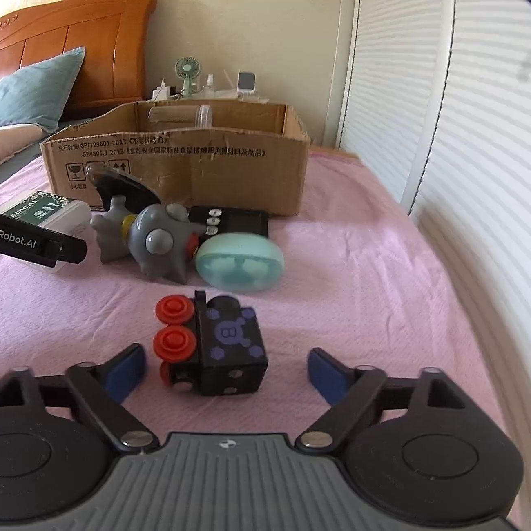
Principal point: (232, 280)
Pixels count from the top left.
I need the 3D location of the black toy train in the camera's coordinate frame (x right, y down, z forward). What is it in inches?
(-0.1, 1.2, 5.2)
